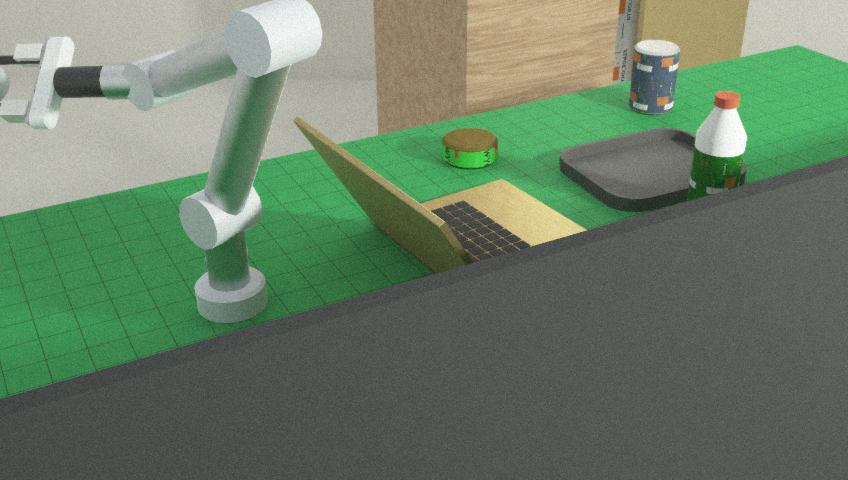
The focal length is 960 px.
What distance is there between the bottle at x=718, y=149 and the tray at x=635, y=168? Report lengths in centimeters. Tell me briefly. Answer: Approximately 22 cm.
Depth to the tray at x=635, y=168, please. Report lengths in centimeters. Tell me briefly. Answer: Maybe 144 cm.
From the viewpoint of this shot, is the can at x=654, y=77 under 90 cm away? Answer: No
Is the separation between point x=720, y=174 and the camera under 210 cm? Answer: Yes
Estimate the camera's range to the bottle at x=718, y=149. Report lengths in centimeters. Tell me briefly. Answer: Estimated at 122 cm.
point x=713, y=338 or point x=541, y=144 nearer to camera
Tell me briefly. Answer: Point x=713, y=338 sits closer.
Compute the norm of the vector from the can at x=654, y=77 to point x=672, y=185. Report lengths in centimeters. Tell me briefly. Answer: 28 cm or so.
How do point x=717, y=110 and point x=614, y=289 compare, which is closer to the camera? Tell me briefly. Answer: Point x=614, y=289 is closest.
